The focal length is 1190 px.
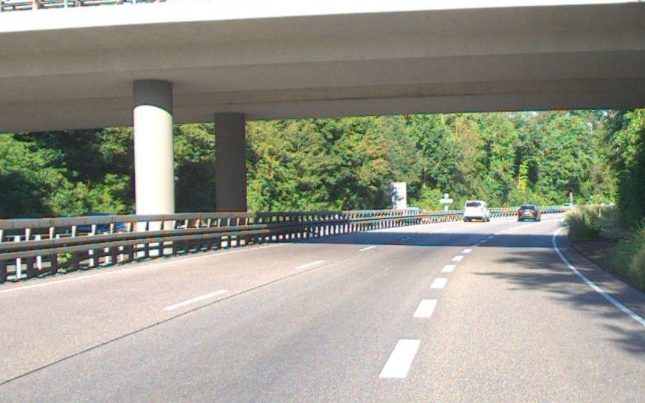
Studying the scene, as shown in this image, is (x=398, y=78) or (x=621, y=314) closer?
(x=621, y=314)

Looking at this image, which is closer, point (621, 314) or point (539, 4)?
point (621, 314)

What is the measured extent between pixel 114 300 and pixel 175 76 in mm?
18989

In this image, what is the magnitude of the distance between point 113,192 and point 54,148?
8033 millimetres

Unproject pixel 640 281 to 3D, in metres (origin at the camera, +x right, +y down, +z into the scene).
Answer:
(6.22, 1.50, 22.81)

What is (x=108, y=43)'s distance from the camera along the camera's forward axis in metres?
35.9

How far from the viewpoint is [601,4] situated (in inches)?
1205

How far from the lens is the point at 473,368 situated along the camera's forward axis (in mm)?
11340

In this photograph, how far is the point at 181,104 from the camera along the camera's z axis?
46.6 meters

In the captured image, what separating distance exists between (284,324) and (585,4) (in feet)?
58.1

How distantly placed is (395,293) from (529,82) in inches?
898

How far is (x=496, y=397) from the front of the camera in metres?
9.62

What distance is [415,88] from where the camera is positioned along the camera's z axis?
4344 cm

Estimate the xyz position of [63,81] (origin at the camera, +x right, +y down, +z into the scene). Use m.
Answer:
(-7.99, -3.57, 38.70)

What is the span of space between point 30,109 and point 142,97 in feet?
41.5

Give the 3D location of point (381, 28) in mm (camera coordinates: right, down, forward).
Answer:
(1650, -4608, 33308)

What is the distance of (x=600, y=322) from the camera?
16.0 m

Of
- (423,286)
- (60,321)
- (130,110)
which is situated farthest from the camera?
(130,110)

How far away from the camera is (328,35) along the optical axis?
34143 mm

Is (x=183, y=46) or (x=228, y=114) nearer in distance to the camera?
(x=183, y=46)

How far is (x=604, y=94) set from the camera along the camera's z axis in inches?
1685

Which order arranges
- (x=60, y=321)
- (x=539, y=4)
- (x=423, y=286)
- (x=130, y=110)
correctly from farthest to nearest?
(x=130, y=110) → (x=539, y=4) → (x=423, y=286) → (x=60, y=321)

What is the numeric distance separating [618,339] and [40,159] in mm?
62715
